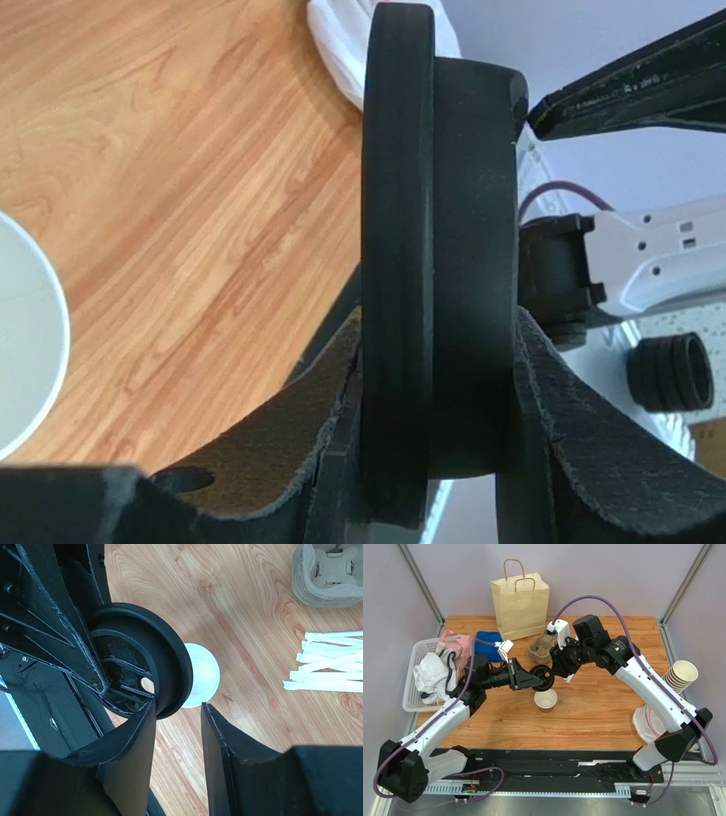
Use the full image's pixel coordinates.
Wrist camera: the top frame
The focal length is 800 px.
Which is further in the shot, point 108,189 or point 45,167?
point 108,189

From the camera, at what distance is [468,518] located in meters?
0.604

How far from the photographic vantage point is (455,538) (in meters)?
0.587

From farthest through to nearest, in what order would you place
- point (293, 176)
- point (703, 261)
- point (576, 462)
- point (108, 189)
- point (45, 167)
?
point (293, 176) > point (703, 261) > point (108, 189) > point (45, 167) > point (576, 462)

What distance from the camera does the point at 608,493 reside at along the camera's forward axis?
0.066 meters

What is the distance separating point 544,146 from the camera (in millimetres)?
860

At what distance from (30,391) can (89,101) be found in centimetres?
19.6

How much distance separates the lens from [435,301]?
10.6 cm

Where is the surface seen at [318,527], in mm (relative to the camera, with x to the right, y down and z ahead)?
(-4, 24, 77)

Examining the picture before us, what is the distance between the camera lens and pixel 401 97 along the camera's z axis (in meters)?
0.105

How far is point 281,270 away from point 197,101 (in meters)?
0.113

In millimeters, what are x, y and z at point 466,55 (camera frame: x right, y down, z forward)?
(109, -226, 818)

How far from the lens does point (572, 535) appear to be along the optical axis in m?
0.067

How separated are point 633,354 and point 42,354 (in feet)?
2.564

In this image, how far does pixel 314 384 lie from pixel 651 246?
43.2 cm

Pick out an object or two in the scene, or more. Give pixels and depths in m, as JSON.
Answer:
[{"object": "black lid", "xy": [441, 234], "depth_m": 0.106}]

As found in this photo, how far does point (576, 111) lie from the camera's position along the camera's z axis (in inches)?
5.64

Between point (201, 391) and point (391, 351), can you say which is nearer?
point (391, 351)
